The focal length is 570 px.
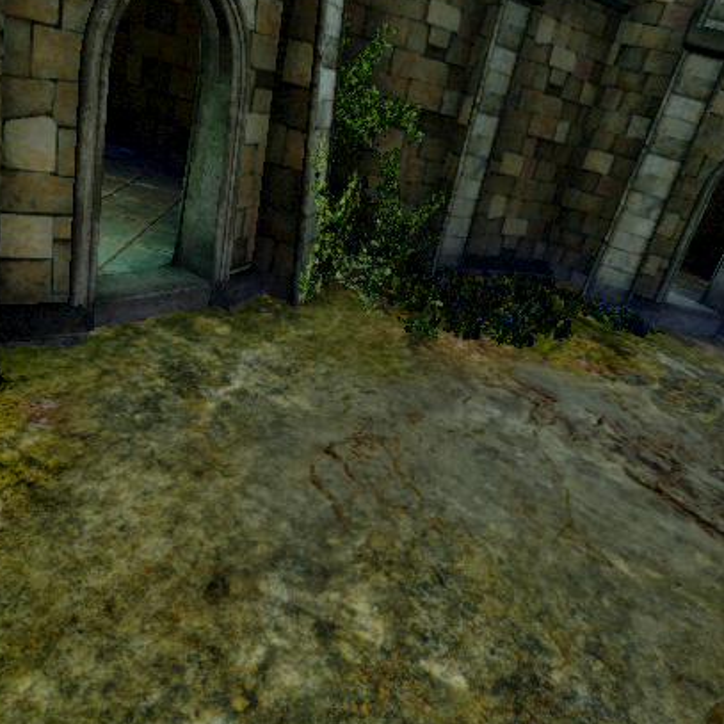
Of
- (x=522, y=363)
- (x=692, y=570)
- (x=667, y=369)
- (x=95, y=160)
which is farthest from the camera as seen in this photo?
(x=667, y=369)

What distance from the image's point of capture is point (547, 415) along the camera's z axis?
7.08 meters

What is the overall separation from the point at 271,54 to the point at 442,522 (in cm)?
587

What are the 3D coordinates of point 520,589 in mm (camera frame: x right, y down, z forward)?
(1214, 1697, 4586)

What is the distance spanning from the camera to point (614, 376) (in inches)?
341

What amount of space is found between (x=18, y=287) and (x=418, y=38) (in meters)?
7.28

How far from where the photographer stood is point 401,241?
34.1ft

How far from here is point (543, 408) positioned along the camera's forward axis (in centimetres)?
721

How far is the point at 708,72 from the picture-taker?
10217 mm

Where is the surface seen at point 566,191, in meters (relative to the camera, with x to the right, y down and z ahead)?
(4.61, -3.88, 12.32)

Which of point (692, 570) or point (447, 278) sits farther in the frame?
point (447, 278)

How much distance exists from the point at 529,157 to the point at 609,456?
7.21 m

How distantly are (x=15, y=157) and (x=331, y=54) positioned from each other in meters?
4.10

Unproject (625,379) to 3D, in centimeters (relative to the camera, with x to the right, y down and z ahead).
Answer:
(399, 22, 865)

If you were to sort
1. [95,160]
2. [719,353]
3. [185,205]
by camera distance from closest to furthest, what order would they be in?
1. [95,160]
2. [185,205]
3. [719,353]

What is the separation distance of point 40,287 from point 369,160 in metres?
5.82

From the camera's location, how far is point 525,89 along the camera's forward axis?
10583 millimetres

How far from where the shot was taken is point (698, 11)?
33.8 feet

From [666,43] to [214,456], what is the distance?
11813 mm

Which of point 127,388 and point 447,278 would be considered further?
point 447,278

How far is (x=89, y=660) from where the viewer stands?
3.38m

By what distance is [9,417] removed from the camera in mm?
4821

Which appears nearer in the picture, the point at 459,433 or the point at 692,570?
the point at 692,570
